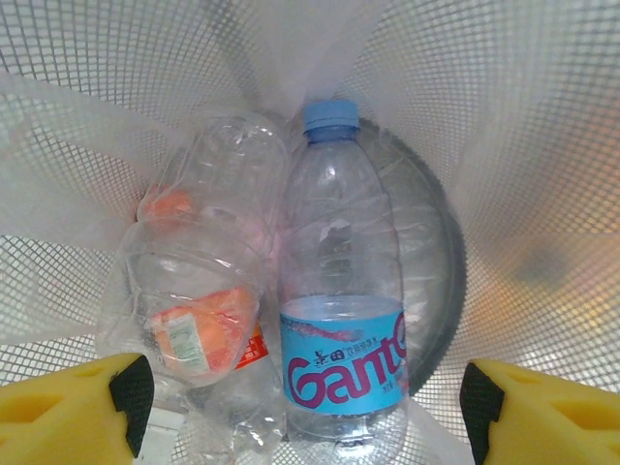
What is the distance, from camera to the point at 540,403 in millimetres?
68

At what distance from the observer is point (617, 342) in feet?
0.344

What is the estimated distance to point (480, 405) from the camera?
85 millimetres

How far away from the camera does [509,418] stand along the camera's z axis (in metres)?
0.073

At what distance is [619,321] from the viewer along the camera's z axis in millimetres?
104

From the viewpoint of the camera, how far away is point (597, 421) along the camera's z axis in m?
0.069

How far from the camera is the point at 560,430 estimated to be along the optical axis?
0.198 ft

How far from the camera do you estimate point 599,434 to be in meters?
0.061
